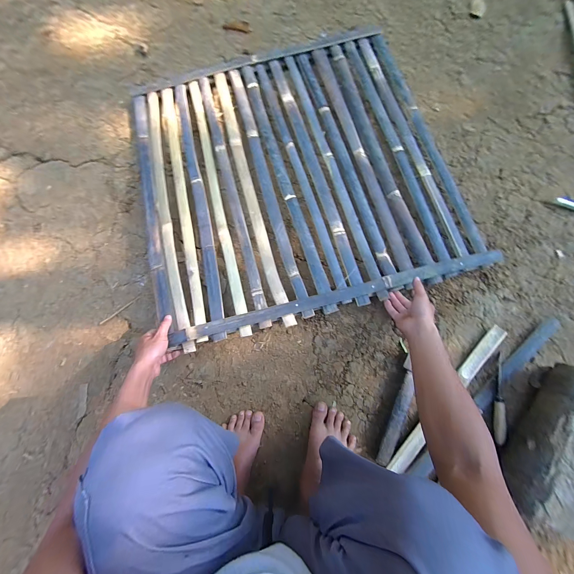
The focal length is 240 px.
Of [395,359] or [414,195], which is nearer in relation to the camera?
[395,359]

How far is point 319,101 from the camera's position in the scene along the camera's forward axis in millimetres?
781

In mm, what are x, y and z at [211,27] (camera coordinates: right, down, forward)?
(-287, -992, 925)

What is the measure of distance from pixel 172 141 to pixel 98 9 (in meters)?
0.792

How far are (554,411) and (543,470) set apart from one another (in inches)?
4.29

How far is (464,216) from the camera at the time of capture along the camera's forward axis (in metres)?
0.680

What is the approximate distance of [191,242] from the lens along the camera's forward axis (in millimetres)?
661

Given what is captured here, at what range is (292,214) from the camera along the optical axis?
677mm

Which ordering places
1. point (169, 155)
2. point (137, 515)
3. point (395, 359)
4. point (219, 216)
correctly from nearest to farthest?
point (137, 515), point (395, 359), point (219, 216), point (169, 155)

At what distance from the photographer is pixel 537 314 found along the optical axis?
0.615 metres

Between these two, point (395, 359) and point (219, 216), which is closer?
point (395, 359)

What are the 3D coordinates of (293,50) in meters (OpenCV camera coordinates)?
(0.021, -0.817, 0.837)

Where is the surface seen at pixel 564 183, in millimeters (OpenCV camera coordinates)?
(827, -309, 722)

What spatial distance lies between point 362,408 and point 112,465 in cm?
52.1

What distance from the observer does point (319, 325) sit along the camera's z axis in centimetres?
63.8

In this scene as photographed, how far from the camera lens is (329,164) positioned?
714 millimetres

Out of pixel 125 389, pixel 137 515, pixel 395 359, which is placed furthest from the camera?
pixel 395 359

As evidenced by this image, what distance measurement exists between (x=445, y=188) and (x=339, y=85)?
0.488m

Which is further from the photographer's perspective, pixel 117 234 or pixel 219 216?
pixel 117 234

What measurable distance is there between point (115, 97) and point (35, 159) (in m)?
0.341

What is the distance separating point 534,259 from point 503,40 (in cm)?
84.7

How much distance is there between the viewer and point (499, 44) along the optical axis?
86.4 centimetres

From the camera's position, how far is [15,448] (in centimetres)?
64.8
